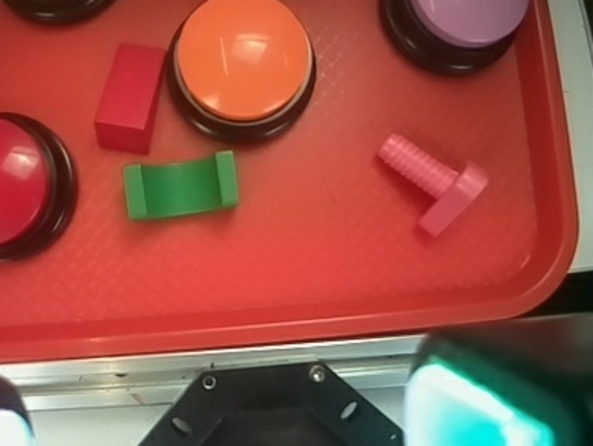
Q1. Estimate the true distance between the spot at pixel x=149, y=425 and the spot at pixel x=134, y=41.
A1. About 23.0 centimetres apart.

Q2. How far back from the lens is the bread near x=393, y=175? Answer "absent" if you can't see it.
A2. absent

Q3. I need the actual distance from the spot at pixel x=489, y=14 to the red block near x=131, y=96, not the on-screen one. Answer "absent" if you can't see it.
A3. ~21.1 centimetres

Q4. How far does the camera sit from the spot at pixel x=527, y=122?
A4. Looks like 32.7 centimetres.

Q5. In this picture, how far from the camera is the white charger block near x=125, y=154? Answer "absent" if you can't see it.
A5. absent

